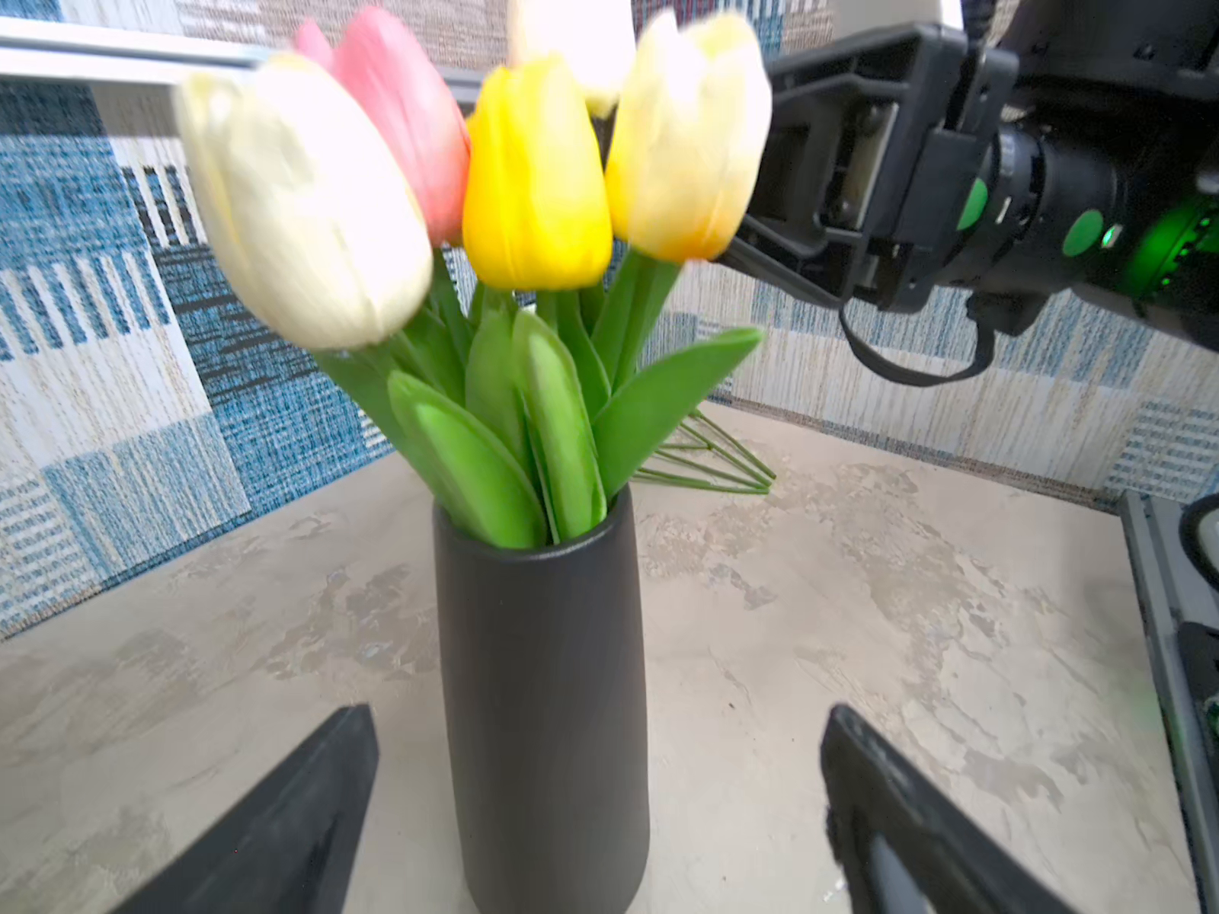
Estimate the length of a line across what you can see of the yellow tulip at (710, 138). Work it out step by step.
Actual size ≈ 3.1 cm
Edge pixels: (616, 120), (762, 149)
Apparent size = √((762 − 616)² + (149 − 120)²) = 149 px
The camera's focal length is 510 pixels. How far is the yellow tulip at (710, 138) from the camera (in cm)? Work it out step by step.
Distance = focal length × actual size / apparent size = 510 × 3.1 / 149 = 10.6 cm
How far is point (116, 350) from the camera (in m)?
0.45
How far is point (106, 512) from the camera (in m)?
0.47
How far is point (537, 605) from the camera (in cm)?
15.4
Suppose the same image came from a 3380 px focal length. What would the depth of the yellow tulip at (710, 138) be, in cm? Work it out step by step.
Distance = focal length × actual size / apparent size = 3380 × 3.1 / 149 = 70.3 cm
